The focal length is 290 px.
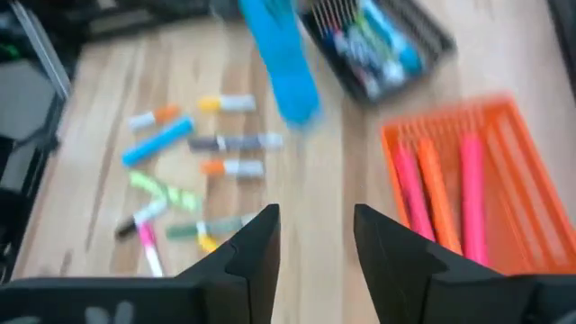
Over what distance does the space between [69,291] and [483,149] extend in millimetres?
328

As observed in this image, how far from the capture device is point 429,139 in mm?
292

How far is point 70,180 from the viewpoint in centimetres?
45.8

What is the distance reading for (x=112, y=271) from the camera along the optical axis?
15.07 inches

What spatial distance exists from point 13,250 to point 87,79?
303mm

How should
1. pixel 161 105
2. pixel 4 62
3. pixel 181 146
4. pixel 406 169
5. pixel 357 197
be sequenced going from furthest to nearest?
pixel 4 62
pixel 161 105
pixel 181 146
pixel 357 197
pixel 406 169

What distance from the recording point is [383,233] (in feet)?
0.26

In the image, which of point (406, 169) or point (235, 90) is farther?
point (235, 90)

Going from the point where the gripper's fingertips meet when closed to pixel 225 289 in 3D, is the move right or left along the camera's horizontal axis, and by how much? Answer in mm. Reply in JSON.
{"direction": "left", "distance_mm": 21}

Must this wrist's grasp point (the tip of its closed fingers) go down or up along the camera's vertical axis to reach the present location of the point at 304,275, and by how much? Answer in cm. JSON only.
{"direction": "down", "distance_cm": 10.1}

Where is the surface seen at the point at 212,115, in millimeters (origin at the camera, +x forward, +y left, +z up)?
(411, 107, 67)

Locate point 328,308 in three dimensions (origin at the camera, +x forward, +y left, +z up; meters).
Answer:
(0.291, -0.039, -0.146)

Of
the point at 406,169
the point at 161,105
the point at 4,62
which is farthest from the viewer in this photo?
the point at 4,62

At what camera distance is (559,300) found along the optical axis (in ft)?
0.12

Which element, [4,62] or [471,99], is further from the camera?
[4,62]

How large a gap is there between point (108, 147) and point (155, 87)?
0.390ft

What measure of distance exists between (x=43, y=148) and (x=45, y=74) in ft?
0.57

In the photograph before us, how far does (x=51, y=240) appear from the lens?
17.00 inches

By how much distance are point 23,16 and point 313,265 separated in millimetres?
602

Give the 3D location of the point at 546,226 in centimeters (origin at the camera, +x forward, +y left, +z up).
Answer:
(22.5, -20.0, -4.9)

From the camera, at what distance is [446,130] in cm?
28.3

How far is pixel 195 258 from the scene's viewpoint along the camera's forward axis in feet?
1.15

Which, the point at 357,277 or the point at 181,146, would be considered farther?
the point at 181,146

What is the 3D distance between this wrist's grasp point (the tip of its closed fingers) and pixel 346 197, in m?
0.22

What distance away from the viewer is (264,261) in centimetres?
7.1

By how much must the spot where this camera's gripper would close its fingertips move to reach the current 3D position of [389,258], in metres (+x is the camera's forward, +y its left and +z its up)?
(-0.033, -0.016, -0.007)

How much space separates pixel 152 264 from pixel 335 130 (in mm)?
278
